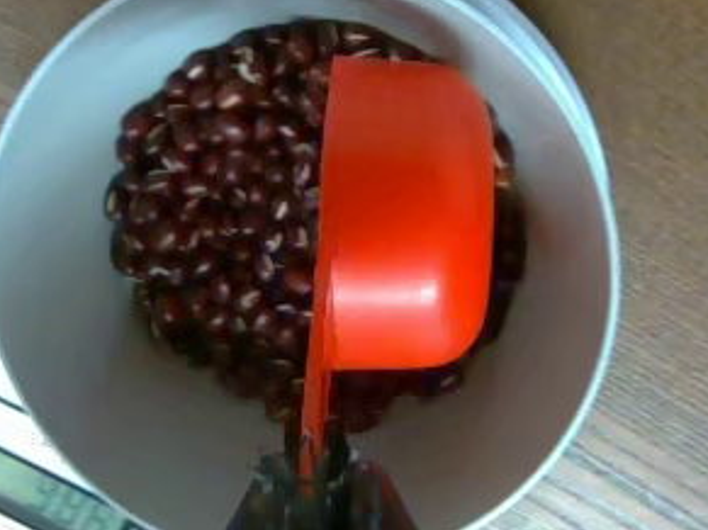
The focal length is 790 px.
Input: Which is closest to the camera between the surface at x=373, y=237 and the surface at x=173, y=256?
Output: the surface at x=373, y=237
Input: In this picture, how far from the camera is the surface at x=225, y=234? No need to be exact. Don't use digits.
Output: one hundred eighty-two millimetres
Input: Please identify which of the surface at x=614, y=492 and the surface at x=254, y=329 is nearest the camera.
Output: the surface at x=254, y=329
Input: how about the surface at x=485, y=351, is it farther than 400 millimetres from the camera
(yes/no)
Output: no
